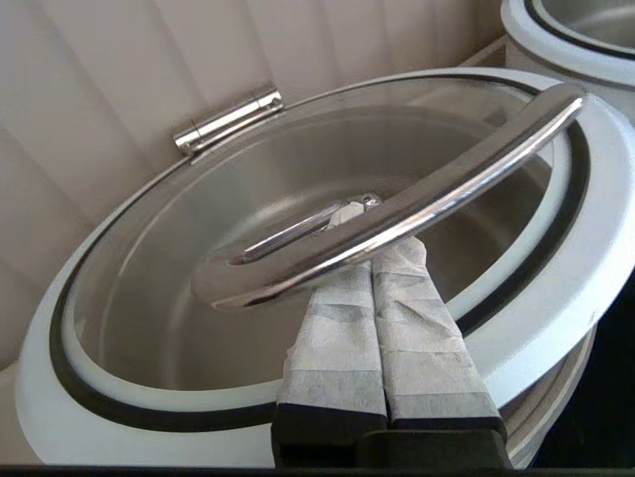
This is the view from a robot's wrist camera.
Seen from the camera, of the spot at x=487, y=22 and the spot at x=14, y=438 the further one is the spot at x=487, y=22.
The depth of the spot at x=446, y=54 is 0.562 m.
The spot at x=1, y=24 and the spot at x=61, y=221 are 0.166 m apart.
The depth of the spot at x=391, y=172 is 0.381 m.
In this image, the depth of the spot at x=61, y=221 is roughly 0.408 m.
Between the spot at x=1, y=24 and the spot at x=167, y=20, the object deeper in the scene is the spot at x=167, y=20.
